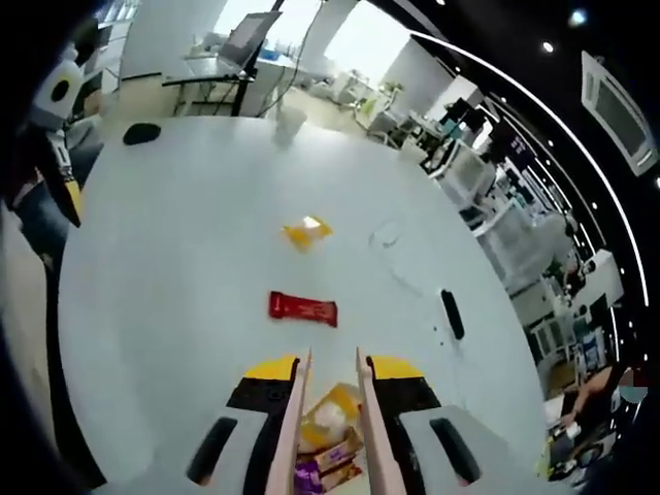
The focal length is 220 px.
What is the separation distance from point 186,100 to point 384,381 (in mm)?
2070

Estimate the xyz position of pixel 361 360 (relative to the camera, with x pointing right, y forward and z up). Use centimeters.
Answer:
(1.5, 10.2, -5.4)

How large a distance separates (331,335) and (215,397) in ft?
0.572

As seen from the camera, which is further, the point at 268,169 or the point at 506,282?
the point at 506,282

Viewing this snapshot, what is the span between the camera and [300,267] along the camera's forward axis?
1.076 ft

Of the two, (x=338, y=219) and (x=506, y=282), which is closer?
(x=338, y=219)

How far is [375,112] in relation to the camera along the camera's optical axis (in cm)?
309.1

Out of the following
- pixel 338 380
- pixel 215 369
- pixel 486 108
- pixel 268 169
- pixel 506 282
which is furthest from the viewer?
pixel 486 108

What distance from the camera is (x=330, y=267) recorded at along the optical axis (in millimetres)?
354

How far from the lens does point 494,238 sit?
1286mm

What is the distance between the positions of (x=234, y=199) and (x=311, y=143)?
1.116 feet

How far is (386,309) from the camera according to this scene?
35.8 centimetres

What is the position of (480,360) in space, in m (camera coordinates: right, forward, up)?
(0.356, 0.399, -0.255)

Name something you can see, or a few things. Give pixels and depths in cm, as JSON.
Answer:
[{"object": "table", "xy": [155, 257], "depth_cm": 22.4}, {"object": "yellow pack", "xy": [307, 232], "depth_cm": 34.4}, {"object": "red bar", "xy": [303, 307], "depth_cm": 28.1}]

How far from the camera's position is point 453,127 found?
9.357ft

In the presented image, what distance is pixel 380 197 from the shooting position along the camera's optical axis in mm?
563

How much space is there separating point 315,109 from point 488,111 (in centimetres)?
509.6

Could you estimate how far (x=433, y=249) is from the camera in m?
0.551
